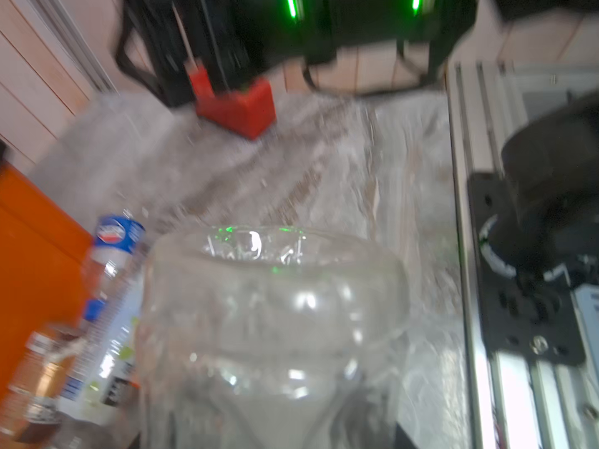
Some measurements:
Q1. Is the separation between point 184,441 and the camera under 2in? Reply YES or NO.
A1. NO

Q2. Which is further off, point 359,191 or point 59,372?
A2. point 359,191

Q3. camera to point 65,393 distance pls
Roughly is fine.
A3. ~9in

